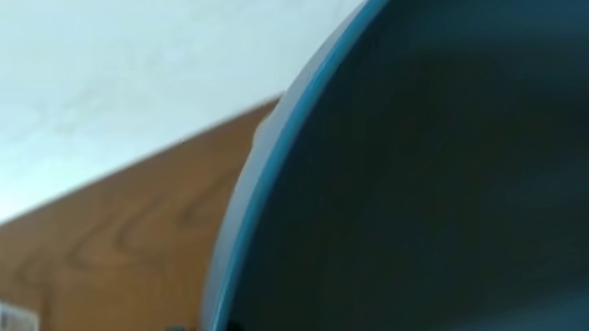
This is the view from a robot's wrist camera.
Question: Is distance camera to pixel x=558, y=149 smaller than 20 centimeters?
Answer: yes

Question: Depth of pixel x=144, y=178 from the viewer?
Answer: 66.8 centimeters

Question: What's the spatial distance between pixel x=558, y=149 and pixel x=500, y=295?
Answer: 4.1 centimeters

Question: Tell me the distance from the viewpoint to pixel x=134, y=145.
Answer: 65.9 centimeters

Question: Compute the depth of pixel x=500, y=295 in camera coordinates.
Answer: 14.6 centimeters

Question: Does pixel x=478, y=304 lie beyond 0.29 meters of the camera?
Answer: no

